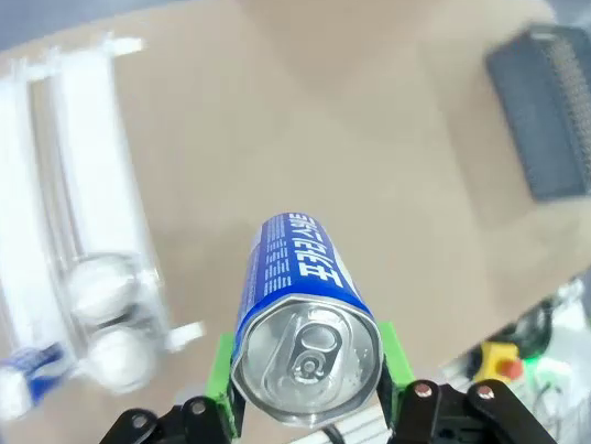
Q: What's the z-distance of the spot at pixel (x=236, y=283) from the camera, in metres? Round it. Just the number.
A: 0.46
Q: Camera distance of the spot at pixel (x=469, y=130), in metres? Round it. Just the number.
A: 0.57
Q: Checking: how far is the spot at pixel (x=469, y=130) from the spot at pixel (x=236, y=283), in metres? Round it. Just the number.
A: 0.42
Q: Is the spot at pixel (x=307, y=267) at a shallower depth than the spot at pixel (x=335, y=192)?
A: Yes
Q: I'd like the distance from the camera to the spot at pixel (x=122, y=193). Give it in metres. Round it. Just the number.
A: 0.42
